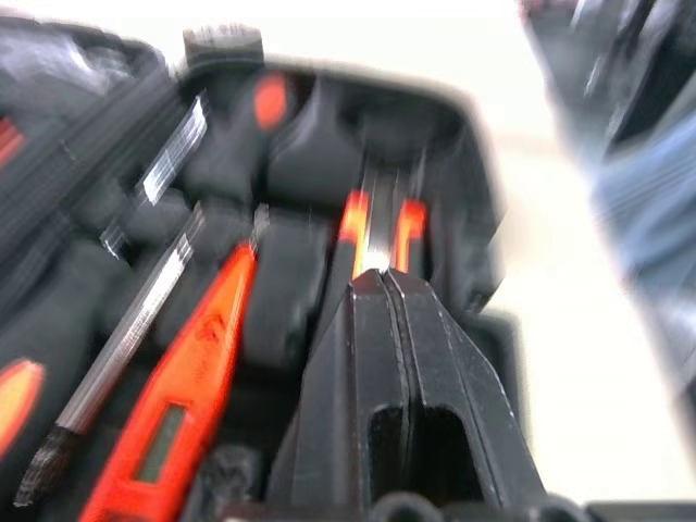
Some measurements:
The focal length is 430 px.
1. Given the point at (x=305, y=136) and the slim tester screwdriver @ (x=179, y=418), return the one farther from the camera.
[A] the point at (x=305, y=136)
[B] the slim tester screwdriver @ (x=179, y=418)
[A] the point at (x=305, y=136)
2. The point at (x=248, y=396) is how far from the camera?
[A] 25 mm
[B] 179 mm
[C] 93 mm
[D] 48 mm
[C] 93 mm
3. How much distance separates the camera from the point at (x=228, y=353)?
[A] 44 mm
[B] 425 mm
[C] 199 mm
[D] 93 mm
[D] 93 mm
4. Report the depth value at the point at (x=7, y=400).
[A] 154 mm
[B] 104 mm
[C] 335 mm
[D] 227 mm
[B] 104 mm
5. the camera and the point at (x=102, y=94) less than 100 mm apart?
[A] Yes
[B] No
[B] No
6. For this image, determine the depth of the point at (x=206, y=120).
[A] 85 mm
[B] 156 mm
[B] 156 mm
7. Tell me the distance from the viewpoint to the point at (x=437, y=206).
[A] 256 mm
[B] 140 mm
[B] 140 mm
